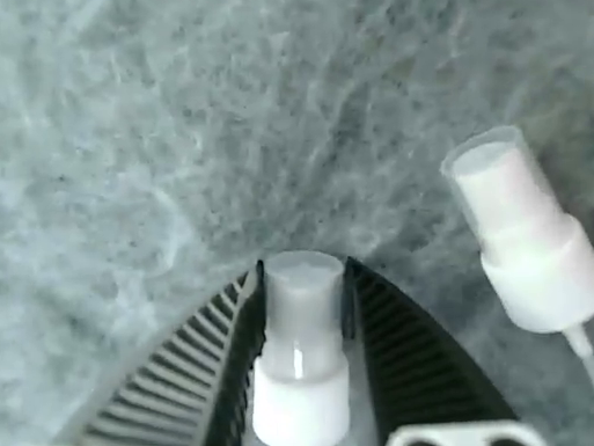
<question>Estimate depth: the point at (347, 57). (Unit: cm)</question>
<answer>11.0</answer>
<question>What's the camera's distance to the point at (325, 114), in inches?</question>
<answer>4.5</answer>
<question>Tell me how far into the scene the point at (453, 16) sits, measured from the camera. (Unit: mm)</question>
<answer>106</answer>
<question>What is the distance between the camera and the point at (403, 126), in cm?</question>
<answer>11.3</answer>
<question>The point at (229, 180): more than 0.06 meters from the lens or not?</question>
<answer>Yes.</answer>
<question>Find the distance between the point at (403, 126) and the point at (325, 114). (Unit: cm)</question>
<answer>1.7</answer>
